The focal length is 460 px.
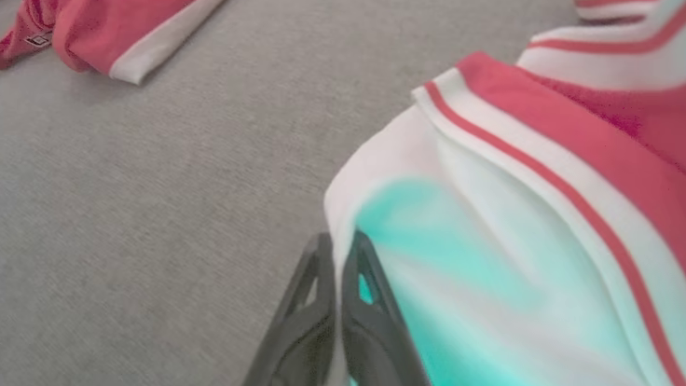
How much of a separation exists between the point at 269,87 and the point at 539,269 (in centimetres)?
15.5

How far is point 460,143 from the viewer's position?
0.135m

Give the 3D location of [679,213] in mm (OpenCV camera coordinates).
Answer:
(81, 5, 111)

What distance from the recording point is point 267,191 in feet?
0.600

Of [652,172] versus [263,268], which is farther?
[263,268]

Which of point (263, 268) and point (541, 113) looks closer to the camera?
point (541, 113)

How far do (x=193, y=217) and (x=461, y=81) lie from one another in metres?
0.116

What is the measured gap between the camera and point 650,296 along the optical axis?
102mm

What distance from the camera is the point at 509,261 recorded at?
11.5cm

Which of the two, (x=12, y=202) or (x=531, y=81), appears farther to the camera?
(x=12, y=202)

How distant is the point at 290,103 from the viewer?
0.210m

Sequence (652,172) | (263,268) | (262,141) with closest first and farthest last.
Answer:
(652,172)
(263,268)
(262,141)

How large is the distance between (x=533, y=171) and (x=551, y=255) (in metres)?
0.023

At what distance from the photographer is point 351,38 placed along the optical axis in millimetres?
228

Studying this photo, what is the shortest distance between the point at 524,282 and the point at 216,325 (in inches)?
3.98

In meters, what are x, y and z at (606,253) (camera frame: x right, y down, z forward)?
(0.061, 0.014, 0.107)

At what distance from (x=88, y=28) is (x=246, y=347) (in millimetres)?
214

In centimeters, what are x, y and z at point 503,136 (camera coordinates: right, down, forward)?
(4.6, -1.6, 13.3)

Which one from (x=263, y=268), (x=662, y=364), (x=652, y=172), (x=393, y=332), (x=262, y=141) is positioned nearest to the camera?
(x=393, y=332)

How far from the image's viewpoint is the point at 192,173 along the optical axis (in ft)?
0.666

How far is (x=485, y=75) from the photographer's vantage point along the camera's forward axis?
0.150 metres

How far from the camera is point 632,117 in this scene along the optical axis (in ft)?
0.414
